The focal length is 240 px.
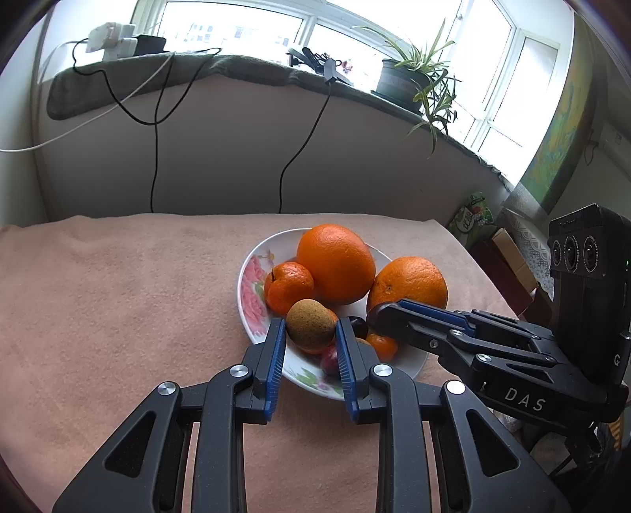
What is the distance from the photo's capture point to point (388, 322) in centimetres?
13.6

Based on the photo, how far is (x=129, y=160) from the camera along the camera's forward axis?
281 mm

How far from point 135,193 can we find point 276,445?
413 millimetres

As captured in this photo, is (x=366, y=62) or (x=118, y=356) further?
(x=366, y=62)

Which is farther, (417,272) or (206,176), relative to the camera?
(206,176)

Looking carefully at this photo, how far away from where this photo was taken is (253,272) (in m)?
0.20

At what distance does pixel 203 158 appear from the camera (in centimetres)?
33.9

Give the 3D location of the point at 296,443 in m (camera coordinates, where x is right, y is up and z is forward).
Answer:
(-0.010, -0.122, 0.131)

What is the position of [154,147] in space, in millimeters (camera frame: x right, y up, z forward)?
(-243, 179, 288)

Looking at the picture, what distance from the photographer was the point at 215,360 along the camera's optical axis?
16.0cm

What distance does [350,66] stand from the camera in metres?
0.86

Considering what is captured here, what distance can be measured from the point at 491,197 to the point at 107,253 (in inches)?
46.63

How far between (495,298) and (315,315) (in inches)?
15.90

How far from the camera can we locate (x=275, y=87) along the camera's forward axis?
0.30 metres

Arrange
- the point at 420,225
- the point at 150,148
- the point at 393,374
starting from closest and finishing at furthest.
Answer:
the point at 393,374 < the point at 150,148 < the point at 420,225

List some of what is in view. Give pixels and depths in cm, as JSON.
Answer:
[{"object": "brown kiwi-like fruit", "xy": [310, 324], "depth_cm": 11.3}]

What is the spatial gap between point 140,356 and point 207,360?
0.176 ft

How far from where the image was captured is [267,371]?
0.08 m
